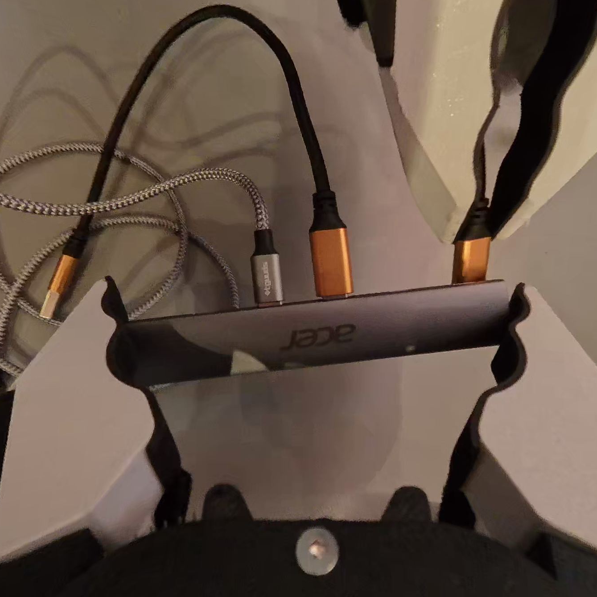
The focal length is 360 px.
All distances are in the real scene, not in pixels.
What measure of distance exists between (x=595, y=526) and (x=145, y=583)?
0.219 ft

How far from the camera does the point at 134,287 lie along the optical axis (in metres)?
0.18

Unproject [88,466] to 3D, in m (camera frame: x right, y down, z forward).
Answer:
(-0.037, 0.030, 0.065)

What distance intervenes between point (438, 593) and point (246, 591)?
0.080ft

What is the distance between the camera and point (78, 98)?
0.655 feet

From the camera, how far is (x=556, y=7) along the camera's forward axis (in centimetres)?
8.3

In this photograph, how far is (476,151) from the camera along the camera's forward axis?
0.09m

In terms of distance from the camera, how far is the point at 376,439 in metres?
0.18

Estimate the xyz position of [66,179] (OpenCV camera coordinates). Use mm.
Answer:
(-117, -60, 191)

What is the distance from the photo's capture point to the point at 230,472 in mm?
173

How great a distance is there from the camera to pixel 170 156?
0.655 ft

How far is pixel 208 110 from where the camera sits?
20.8cm

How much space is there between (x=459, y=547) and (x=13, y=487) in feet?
0.23

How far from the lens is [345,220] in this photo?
0.670ft

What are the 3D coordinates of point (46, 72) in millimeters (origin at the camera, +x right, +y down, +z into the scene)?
(-132, -120, 200)
